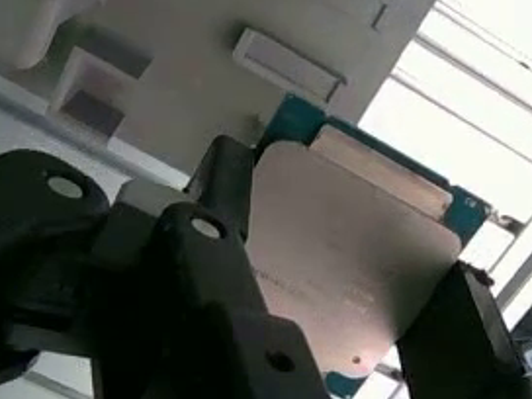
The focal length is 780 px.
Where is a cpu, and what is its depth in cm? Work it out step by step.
Location: (354, 261)
Edges: (254, 181), (423, 305)
Apparent size = sqrt((423 - 254)^2 + (305 - 181)^2) = 210 px
Real size ≈ 4.1 cm
Depth = focal length * real size / apparent size = 780 * 4.1 / 210 = 15.2 cm
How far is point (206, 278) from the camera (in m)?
0.10
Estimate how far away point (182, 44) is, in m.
0.39
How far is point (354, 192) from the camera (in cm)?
14.0
